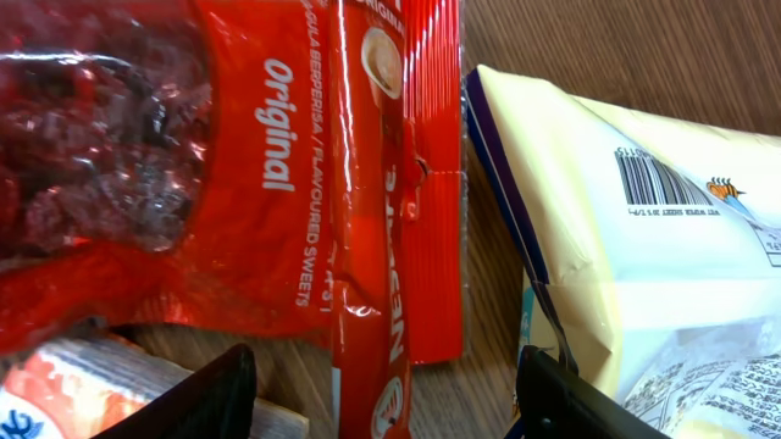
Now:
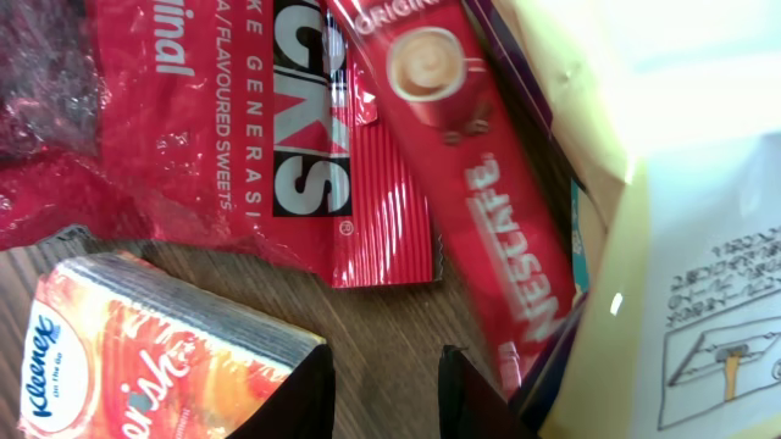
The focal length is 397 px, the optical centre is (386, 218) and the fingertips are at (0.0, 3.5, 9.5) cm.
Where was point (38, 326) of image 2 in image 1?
[7, 423]
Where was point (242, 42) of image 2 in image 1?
[332, 160]
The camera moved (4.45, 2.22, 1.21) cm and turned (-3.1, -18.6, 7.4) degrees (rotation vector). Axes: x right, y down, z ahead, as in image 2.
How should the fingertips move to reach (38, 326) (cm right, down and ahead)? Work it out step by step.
Match in image 1: (7, 423)
Lens distortion: small
With the camera's turn undone = (7, 423) rotated by (3.1, 18.6, -7.4) degrees = (226, 390)
Parallax in x = 226 - 38 = 188 px
Pixels from centre = 226 - 386 = -160 px
Depth = (focal length * move right - pixels from centre * move ahead) / parallax = (397 * 4.45 - (-160) * 1.21) / 188 = (1766.65 - (-193.6)) / 188 = 1960.25 / 188 = 10.4 cm
Right of the camera = (x - centre x) * depth / focal length = (38 - 386) * 10.4 / 397 = -9.1 cm
Down from the camera = (y - centre y) * depth / focal length = (326 - 218) * 10.4 / 397 = 2.8 cm
Offset = (right, down, depth) - fingertips = (-9.1, 2.8, 10.4) - (0.0, 3.5, 9.5) = (-9.1, -0.7, 0.9) cm
Is that point where the fingertips would close? no
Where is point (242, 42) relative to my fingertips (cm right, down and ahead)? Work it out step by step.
Match in image 1: (332, 160)
Lens distortion: small
With the camera's turn undone = (332, 160) rotated by (3.1, 18.6, -7.4) degrees = (453, 136)
Parallax in x = 453 - 242 = 211 px
Pixels from centre = 453 - 386 = 67 px
Depth = (focal length * move right - pixels from centre * move ahead) / parallax = (397 * 4.45 - 67 * 1.21) / 211 = (1766.65 - 81.07) / 211 = 1685.58 / 211 = 8.0 cm
Right of the camera = (x - centre x) * depth / focal length = (242 - 386) * 8.0 / 397 = -2.9 cm
Down from the camera = (y - centre y) * depth / focal length = (42 - 218) * 8.0 / 397 = -3.5 cm
Offset = (right, down, depth) - fingertips = (-2.9, -3.5, 8.0) - (0.0, 3.5, 9.5) = (-2.9, -7.0, -1.5) cm
Is that point where the fingertips would close? no
